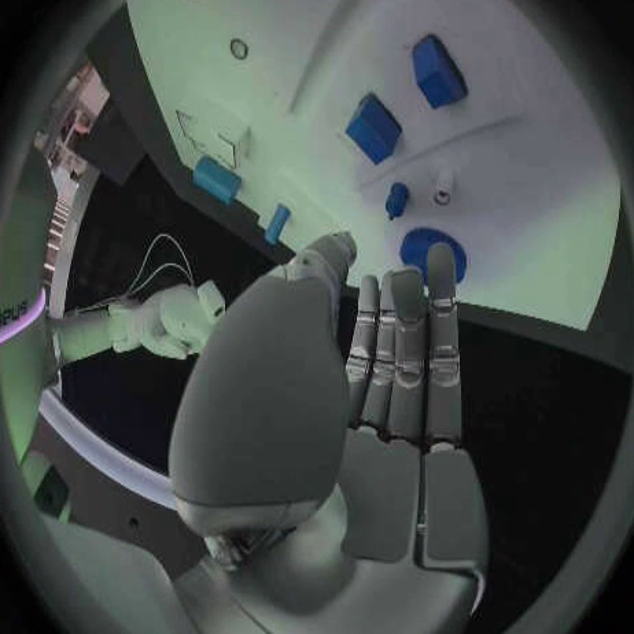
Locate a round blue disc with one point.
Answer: (419, 246)
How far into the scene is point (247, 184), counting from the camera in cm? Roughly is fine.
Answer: Maybe 21cm.
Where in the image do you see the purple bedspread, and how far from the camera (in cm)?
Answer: I can't find the purple bedspread in this picture.
